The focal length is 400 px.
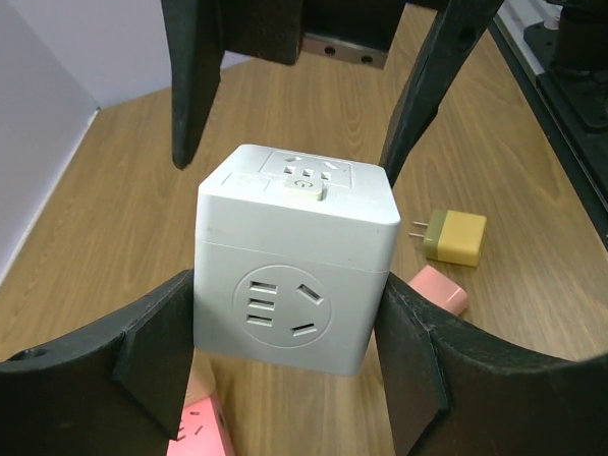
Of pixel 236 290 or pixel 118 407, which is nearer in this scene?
pixel 118 407

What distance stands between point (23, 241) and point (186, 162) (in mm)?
557

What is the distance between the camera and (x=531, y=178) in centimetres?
36.7

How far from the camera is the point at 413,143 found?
0.170 m

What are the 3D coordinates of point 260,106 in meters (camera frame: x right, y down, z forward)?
(-0.066, -0.182, 0.599)

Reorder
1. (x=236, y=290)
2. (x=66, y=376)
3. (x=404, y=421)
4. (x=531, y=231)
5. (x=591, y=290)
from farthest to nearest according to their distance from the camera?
(x=531, y=231) → (x=591, y=290) → (x=236, y=290) → (x=404, y=421) → (x=66, y=376)

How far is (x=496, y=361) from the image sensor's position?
6.4cm

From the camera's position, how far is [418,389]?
0.090m

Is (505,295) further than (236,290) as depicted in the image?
Yes

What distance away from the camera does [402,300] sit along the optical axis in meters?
0.108

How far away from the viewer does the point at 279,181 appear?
0.123 meters

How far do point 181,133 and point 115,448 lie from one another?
0.418 feet

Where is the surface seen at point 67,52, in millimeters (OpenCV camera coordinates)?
(-441, -328, 739)

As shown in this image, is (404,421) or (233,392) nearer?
(404,421)

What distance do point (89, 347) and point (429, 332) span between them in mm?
69

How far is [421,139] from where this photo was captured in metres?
0.444

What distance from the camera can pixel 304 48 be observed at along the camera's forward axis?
0.210 m

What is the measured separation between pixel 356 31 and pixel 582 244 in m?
0.252

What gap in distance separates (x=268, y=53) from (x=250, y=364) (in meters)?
0.254

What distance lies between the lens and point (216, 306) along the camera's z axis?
4.90 inches

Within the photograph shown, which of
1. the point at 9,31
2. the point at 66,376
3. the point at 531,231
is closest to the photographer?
the point at 66,376

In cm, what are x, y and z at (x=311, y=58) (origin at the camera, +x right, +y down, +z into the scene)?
(1.1, -26.9, 63.5)

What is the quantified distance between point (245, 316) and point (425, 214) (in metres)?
0.293
